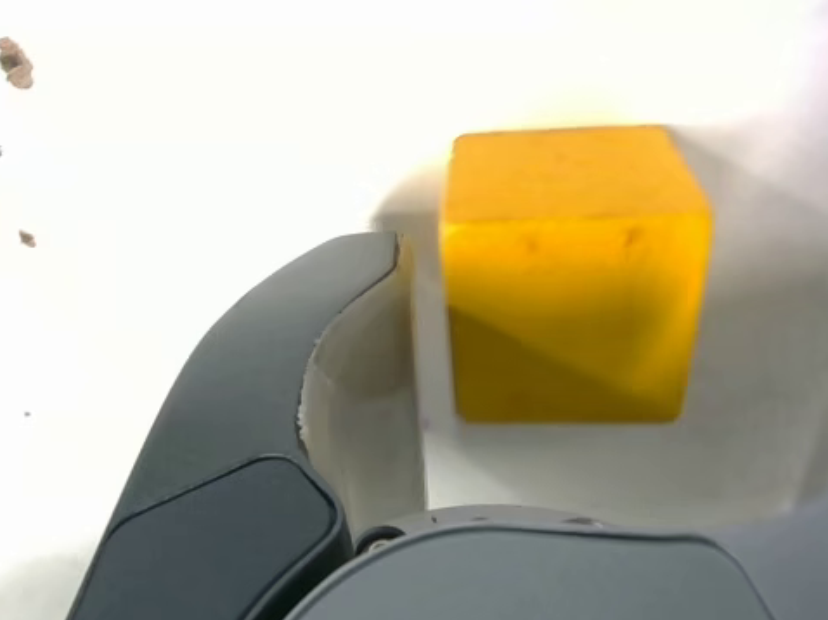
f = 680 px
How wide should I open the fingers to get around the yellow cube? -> 3.9 centimetres
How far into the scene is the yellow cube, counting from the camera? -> 9.9 centimetres
